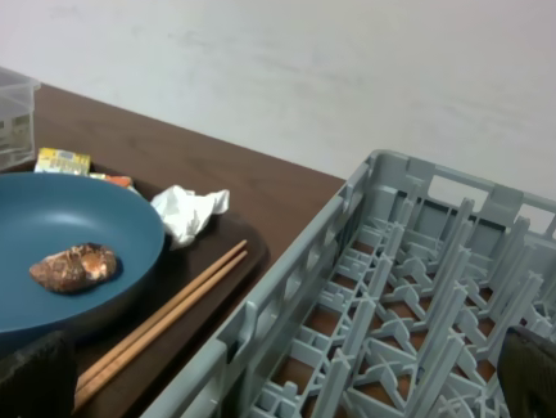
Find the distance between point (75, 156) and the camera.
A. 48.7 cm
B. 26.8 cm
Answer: A
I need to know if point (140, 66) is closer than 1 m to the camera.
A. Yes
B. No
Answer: A
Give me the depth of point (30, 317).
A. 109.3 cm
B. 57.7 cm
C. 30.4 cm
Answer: C
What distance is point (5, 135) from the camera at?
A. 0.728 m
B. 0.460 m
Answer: B
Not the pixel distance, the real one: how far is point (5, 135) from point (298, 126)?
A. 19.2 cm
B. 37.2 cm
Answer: B
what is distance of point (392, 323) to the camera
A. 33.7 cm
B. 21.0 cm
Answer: A
